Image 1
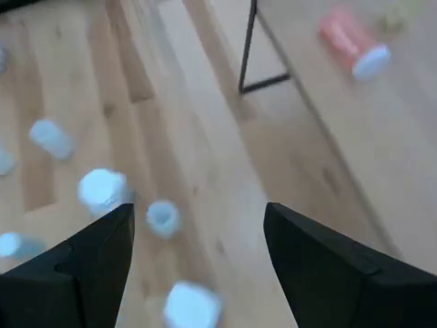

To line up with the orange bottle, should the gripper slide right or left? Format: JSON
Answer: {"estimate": "right"}
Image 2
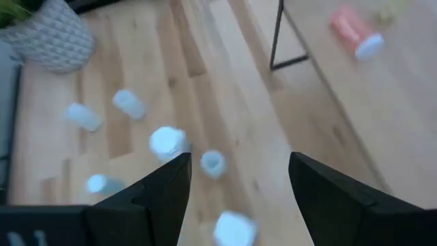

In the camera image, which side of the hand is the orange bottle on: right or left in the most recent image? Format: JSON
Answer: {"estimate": "right"}
